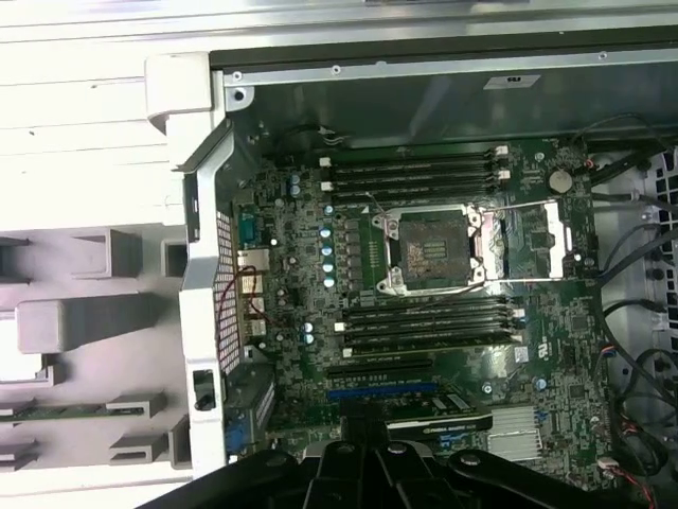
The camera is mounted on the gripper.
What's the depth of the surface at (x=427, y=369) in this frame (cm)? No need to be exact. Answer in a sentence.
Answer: The surface at (x=427, y=369) appears at a camera distance of 36 cm.
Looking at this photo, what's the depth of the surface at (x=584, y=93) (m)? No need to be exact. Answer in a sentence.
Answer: The distance from the camera to the surface at (x=584, y=93) is 0.27 m.
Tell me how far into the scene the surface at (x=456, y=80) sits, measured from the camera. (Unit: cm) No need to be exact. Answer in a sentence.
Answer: The range from the camera to the surface at (x=456, y=80) is 23 cm.
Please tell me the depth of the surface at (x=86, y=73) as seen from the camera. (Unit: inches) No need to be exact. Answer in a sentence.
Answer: In this image, the depth of the surface at (x=86, y=73) is roughly 15 in.
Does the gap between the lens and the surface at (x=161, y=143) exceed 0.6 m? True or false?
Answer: False.
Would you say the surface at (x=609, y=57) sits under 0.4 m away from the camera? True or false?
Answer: True.
